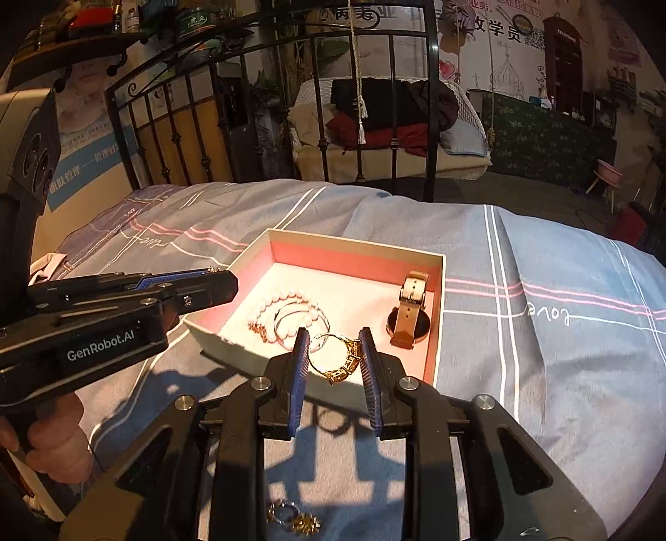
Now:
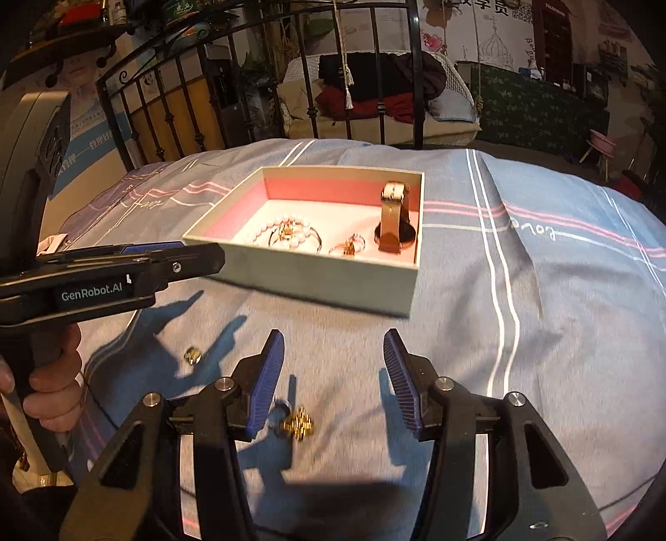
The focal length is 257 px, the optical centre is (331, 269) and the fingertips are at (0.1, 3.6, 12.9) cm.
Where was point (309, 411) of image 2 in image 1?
[315, 515]
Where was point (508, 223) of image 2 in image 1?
[525, 309]
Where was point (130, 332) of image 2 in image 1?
[135, 399]
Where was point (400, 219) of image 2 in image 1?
[417, 318]
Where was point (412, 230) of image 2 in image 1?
[426, 320]
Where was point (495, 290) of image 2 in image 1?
[504, 394]
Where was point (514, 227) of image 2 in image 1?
[530, 314]
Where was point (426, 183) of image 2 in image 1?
[446, 265]
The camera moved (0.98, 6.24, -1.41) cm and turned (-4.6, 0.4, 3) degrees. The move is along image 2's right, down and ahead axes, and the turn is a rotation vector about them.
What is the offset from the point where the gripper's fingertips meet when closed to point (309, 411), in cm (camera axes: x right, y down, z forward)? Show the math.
In image 1: (315, 515)
Lens distortion: too large to triangulate
Depth by eye ≈ 13.1 cm
Right of the camera ≈ -1.3 cm
Down from the camera ≈ 8.2 cm
Offset = (right, down, depth) − fingertips = (-1.3, 8.2, 13.1) − (0.1, 3.6, 12.9) = (-1.4, 4.6, 0.2) cm
Between the fingers? no
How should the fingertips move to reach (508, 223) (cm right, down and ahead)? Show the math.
In image 1: (525, 309)
Lens distortion: too large to triangulate
Depth by eye ≈ 22.4 cm
Right of the camera ≈ 18.9 cm
Down from the camera ≈ -4.9 cm
Offset = (right, down, depth) − fingertips = (18.9, -4.9, 22.4) − (0.1, 3.6, 12.9) = (18.8, -8.5, 9.5) cm
Between the fingers? no
